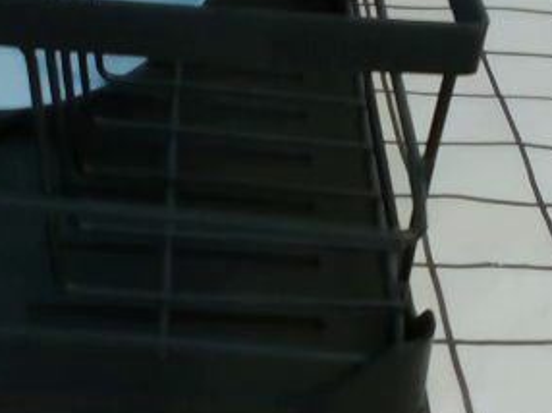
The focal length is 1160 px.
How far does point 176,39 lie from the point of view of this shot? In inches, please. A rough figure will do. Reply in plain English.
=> The estimated depth of point 176,39 from the camera is 10 inches.
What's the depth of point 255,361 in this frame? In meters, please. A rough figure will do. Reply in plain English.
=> In camera coordinates, point 255,361 has a depth of 0.36 meters.
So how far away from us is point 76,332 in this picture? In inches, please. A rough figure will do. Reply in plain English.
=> The range from the camera to point 76,332 is 14 inches.
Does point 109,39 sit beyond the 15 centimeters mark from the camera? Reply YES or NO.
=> YES.
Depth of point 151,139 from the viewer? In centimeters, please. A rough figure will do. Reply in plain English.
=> Point 151,139 lies at roughly 45 centimeters from the camera.
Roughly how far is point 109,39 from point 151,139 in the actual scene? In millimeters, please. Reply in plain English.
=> Going straight from point 109,39 to point 151,139 covers 195 millimeters.
